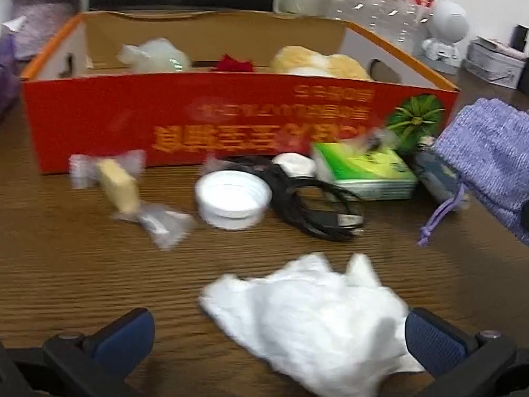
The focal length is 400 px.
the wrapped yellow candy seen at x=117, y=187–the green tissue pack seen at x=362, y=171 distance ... 15.9 cm
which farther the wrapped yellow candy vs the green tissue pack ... the green tissue pack
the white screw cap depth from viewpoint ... 22.3 cm
